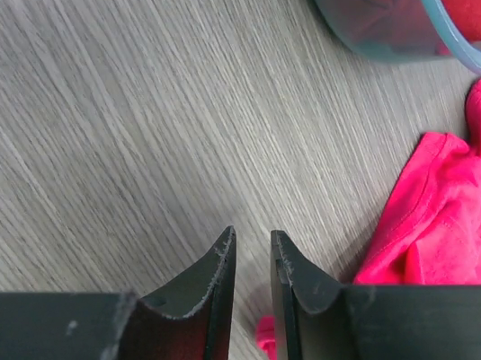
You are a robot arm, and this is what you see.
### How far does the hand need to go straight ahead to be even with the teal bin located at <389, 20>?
9.2 centimeters

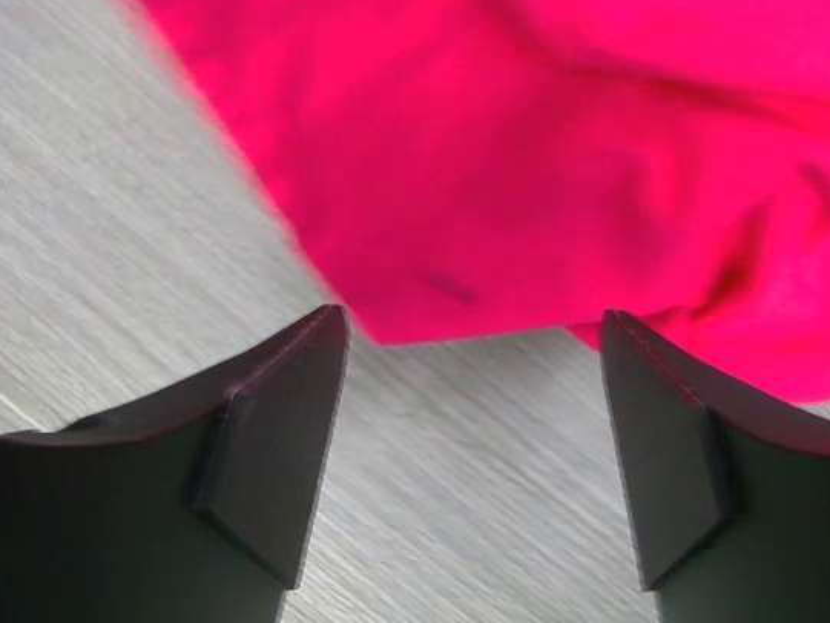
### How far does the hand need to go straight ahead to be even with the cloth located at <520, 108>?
8.0 centimeters

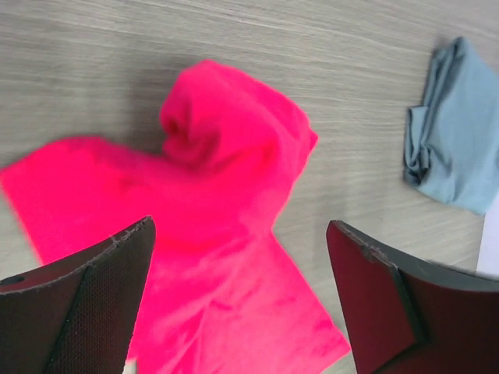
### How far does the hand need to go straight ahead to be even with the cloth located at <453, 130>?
26.3 centimeters

